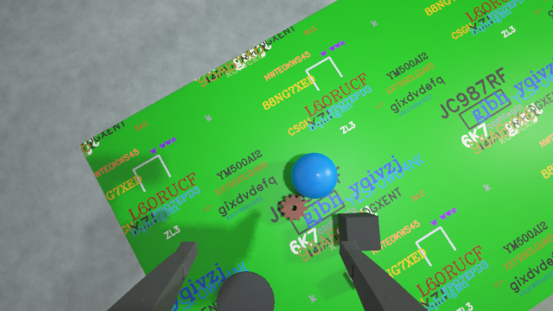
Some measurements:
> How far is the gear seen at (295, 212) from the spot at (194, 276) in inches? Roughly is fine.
~7 inches.
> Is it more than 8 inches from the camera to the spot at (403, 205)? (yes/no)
Yes.
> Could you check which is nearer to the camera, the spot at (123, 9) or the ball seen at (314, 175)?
The ball seen at (314, 175).
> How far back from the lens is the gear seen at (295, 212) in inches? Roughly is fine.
~15 inches.
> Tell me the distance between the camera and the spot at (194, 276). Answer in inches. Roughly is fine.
~15 inches.
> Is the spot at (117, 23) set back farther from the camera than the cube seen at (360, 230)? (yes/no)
Yes.
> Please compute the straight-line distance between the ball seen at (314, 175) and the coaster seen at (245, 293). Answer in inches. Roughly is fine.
~8 inches.
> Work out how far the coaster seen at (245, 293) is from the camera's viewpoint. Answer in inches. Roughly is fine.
~15 inches.
